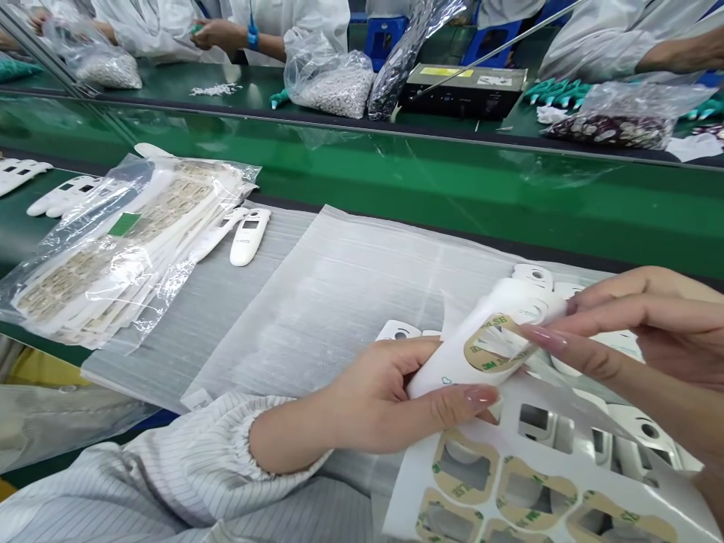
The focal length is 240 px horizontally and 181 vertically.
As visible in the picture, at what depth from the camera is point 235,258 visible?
32.1 cm

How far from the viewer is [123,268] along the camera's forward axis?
29.3 centimetres

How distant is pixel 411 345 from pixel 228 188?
16.18 inches

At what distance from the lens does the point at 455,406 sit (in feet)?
0.417

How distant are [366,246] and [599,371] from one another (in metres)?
0.259

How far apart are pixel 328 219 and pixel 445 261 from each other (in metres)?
0.183

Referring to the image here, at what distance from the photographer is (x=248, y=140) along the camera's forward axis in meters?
1.091

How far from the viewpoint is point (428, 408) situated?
0.415 feet

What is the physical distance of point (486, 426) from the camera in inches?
5.71

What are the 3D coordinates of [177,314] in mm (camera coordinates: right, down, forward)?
(-239, 74, 282)

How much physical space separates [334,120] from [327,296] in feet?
1.810

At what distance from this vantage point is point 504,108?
1.653 feet

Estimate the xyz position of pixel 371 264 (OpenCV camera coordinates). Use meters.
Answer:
(0.011, -0.012, 0.319)

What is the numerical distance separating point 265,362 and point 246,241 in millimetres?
215

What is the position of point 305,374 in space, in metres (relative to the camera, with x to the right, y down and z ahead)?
(-0.060, 0.146, 0.247)

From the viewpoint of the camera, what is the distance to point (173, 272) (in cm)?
29.7

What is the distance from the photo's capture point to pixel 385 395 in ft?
0.454

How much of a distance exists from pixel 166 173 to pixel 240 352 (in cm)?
42.2
